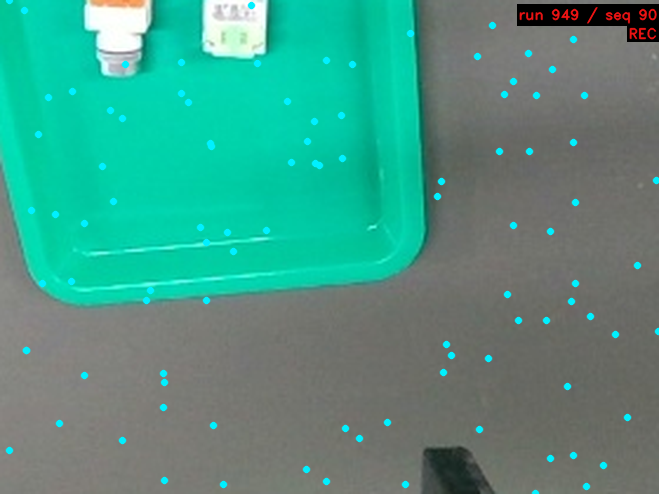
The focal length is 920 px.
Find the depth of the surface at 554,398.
roughly 27.2 in

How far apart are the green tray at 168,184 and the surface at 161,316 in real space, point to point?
roughly 4.0 in

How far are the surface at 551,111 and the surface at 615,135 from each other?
roughly 1.8 in

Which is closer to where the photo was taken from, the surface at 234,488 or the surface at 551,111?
the surface at 551,111

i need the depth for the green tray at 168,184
roughly 23.8 in

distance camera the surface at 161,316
roughly 25.6 in

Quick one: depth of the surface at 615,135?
roughly 23.7 in

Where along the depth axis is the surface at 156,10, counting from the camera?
roughly 21.6 in

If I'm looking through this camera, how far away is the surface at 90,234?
roughly 24.3 in

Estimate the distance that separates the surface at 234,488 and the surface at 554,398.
roughly 9.8 in

